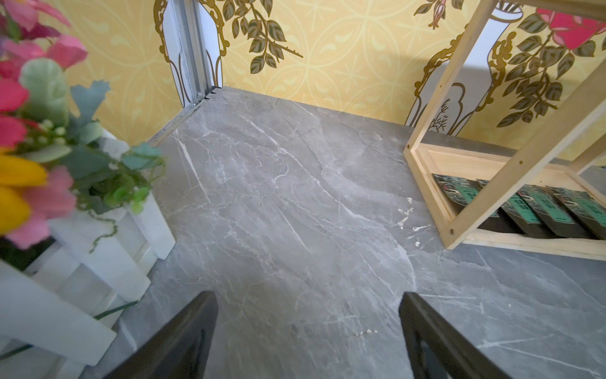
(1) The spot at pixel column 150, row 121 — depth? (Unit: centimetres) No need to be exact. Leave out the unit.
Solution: 36
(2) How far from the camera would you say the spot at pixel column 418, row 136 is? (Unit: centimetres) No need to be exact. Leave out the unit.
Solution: 34
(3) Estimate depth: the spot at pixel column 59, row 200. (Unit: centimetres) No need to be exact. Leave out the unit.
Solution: 8
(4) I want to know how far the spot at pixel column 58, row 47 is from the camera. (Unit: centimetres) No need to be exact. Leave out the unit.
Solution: 10
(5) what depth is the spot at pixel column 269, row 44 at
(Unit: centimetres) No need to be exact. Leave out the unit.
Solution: 42
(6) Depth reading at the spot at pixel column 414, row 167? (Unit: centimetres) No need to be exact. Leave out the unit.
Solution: 34
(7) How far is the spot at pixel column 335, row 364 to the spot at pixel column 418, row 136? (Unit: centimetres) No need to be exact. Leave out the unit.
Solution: 31
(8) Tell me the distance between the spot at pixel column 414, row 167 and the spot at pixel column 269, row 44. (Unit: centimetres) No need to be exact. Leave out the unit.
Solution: 35
